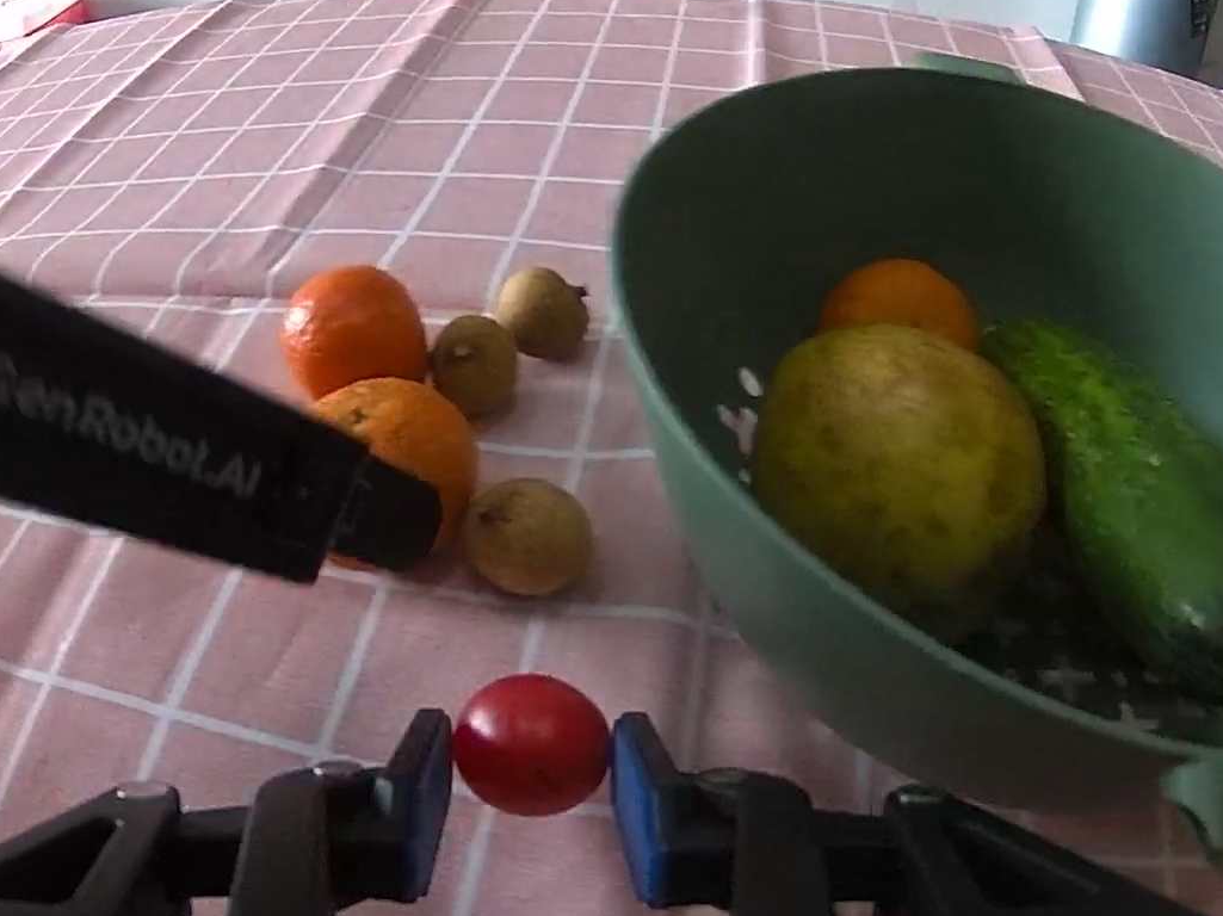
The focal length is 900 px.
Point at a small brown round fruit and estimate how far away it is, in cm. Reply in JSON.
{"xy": [524, 532], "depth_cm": 18.9}
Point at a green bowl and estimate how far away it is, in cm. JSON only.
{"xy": [1055, 210], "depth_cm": 21.0}
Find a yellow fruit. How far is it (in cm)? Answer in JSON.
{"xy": [895, 452], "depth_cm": 14.9}
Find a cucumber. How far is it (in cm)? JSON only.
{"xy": [1174, 549], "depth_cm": 11.7}
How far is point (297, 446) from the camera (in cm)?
10.1
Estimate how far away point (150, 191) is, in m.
0.344
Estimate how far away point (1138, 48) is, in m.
1.048
